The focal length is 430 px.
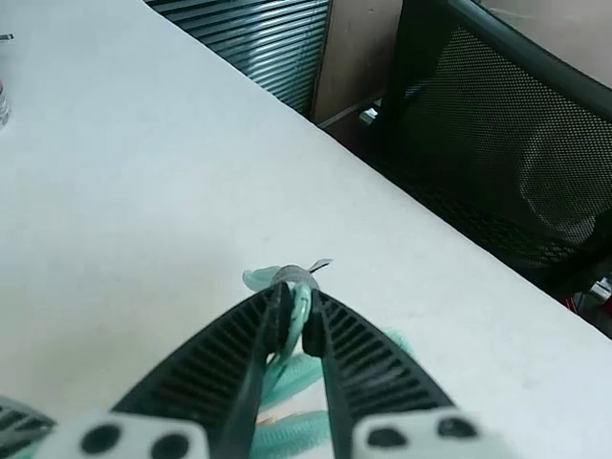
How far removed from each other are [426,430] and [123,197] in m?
0.281

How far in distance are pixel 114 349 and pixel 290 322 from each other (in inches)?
7.08

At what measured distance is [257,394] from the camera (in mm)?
108

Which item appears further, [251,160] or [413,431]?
[251,160]

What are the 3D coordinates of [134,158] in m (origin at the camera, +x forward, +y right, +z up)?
(0.317, -0.132, 0.052)

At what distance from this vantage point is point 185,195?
0.315 meters

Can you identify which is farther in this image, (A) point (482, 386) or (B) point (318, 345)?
(A) point (482, 386)

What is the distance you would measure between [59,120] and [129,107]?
49mm

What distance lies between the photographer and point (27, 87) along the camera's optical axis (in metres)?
0.318

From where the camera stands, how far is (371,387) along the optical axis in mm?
90

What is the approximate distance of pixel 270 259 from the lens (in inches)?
12.25

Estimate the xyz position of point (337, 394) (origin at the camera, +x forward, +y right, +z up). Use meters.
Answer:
(0.093, 0.005, -0.035)

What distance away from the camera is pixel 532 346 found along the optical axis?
333 millimetres

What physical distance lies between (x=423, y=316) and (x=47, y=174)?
0.285 metres

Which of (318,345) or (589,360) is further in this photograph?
(589,360)

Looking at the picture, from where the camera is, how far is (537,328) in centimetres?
34.1

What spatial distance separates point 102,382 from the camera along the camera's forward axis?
25.4 centimetres
